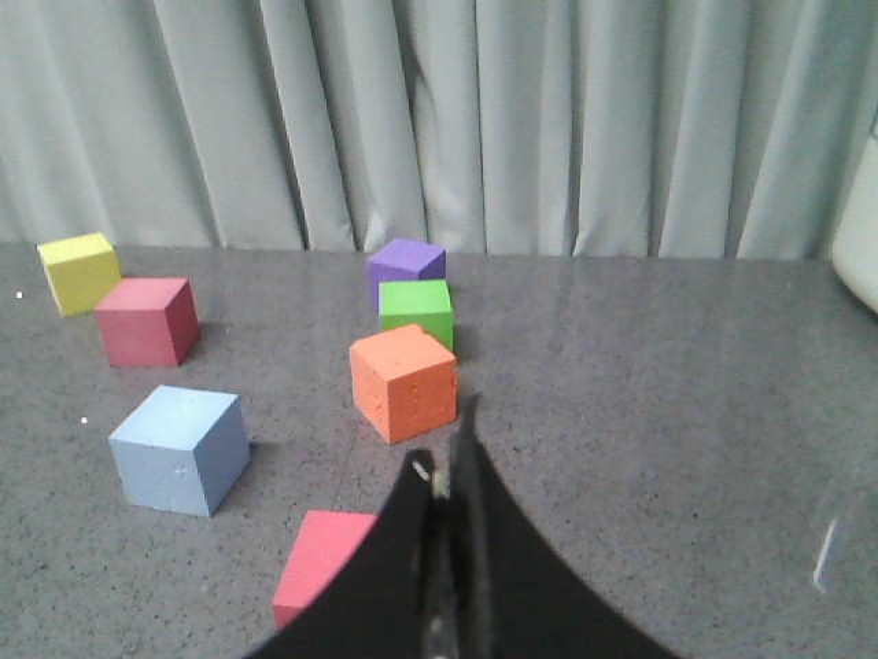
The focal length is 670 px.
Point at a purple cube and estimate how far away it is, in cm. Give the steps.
Location: (404, 260)
Edges: (369, 280), (442, 248)
Size in the image = sqrt((442 - 369)^2 + (280 - 248)^2) = 80 px
True size: about 8.0 cm
Depth = focal length * true size / size in the image = 670 * 8.0 / 80 = 67.0 cm
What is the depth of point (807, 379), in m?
0.578
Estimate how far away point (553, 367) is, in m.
0.598
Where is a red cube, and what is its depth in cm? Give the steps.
Location: (147, 321)
Edges: (147, 278), (147, 365)
Size in the image = 365 - 278 = 87 px
True size: about 8.0 cm
Depth = focal length * true size / size in the image = 670 * 8.0 / 87 = 61.6 cm
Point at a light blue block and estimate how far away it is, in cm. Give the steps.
Location: (181, 449)
Edges: (111, 441), (248, 458)
Size in the image = sqrt((248 - 111)^2 + (458 - 441)^2) = 138 px
True size: about 9.3 cm
Depth = focal length * true size / size in the image = 670 * 9.3 / 138 = 45.2 cm
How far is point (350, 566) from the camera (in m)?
0.079
